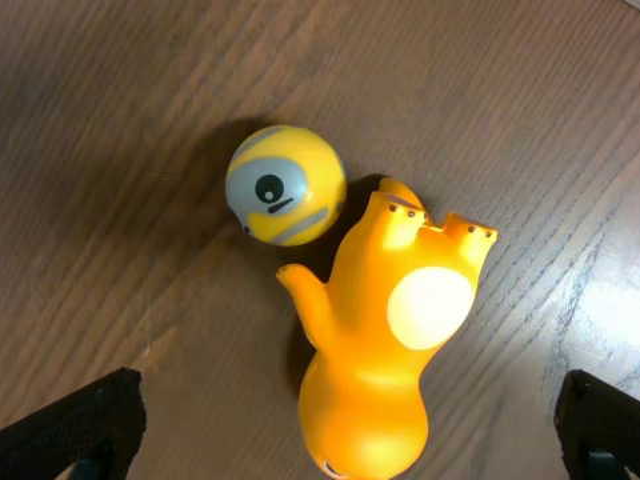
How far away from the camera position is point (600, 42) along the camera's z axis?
0.725ft

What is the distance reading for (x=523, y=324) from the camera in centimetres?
23.7

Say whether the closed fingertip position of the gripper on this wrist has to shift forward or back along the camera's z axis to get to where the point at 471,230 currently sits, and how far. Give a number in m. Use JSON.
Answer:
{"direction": "forward", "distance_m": 0.087}

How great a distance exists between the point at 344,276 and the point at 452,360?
10.0cm

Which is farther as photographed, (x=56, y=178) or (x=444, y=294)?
(x=56, y=178)

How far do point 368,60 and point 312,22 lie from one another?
3.8 centimetres

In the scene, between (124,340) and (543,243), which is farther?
(124,340)

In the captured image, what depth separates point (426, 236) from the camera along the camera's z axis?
0.183 m

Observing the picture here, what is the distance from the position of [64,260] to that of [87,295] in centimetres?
2.5

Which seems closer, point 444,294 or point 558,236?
point 444,294

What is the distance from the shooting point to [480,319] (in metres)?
0.240

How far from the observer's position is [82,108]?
261 millimetres

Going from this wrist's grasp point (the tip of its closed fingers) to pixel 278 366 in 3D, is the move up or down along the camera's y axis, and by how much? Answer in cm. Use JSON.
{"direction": "down", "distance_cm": 4.1}

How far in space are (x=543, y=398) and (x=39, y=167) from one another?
0.325m

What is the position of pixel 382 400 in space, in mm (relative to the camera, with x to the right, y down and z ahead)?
(28, 72, 193)

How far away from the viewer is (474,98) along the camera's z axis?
0.231 meters

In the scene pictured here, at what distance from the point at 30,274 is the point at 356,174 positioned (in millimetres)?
208

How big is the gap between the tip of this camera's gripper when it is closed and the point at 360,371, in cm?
10.2

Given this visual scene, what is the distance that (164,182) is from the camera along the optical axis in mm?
258

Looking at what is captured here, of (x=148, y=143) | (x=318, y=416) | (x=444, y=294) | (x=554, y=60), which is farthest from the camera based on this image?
(x=148, y=143)

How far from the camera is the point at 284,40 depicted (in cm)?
24.3

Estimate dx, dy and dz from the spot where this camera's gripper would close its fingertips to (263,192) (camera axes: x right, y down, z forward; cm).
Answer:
(-2.9, -5.5, 9.7)

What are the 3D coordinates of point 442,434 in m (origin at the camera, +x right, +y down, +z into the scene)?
(0.071, 0.113, 0.247)

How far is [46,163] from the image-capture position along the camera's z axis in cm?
26.6

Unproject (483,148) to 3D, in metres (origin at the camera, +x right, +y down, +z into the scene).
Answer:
(0.090, -0.050, 0.232)

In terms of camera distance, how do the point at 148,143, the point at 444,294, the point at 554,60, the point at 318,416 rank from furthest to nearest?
the point at 148,143 > the point at 554,60 > the point at 318,416 > the point at 444,294

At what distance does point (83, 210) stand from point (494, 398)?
26.5 centimetres
